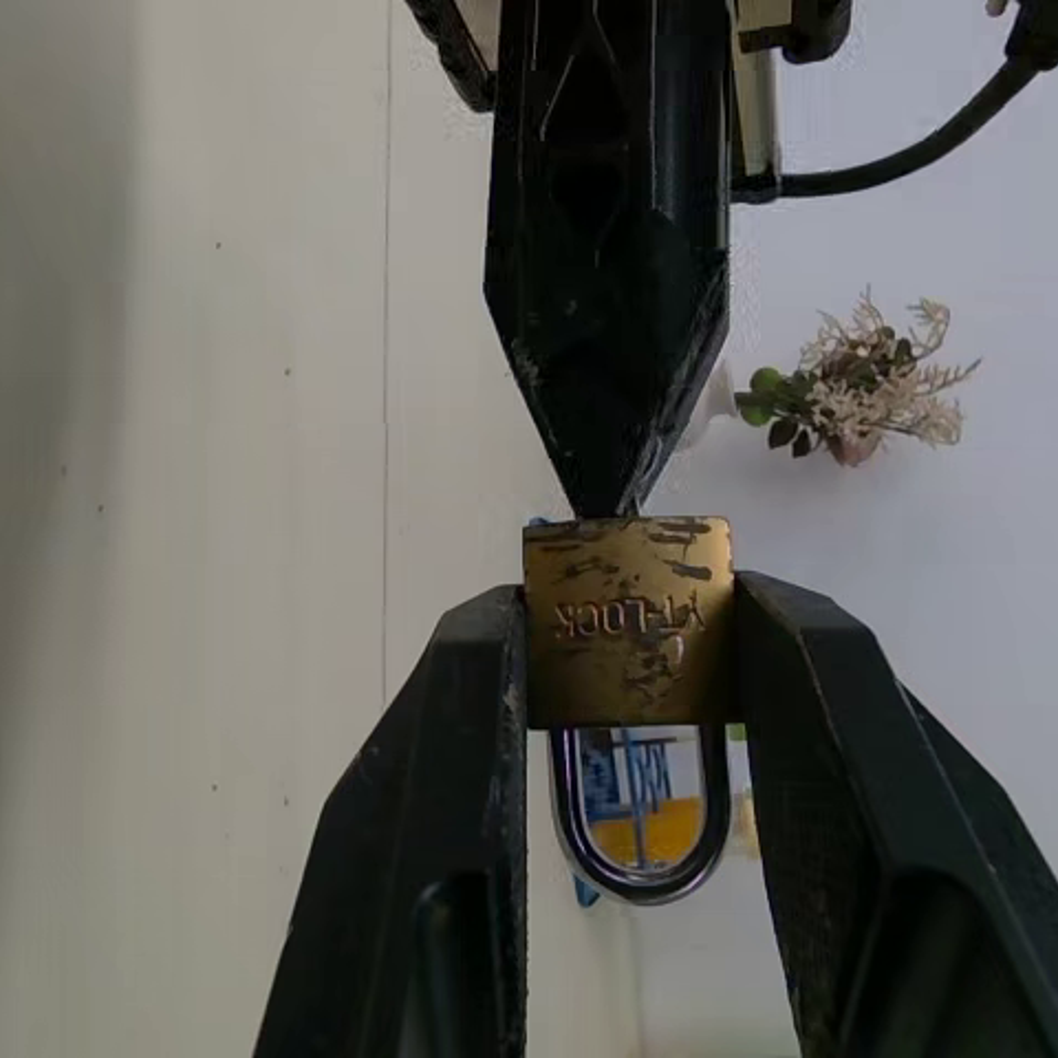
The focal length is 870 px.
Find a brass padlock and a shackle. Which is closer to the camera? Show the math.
Brass padlock: pixel (629, 618), depth ~ 9.6 cm
Shackle: pixel (638, 821), depth ~ 52.5 cm
Compare the depths: 9.6 < 52.5
Closer: brass padlock
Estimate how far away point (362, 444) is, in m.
0.342
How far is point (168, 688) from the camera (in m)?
0.216
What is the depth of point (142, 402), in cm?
22.2
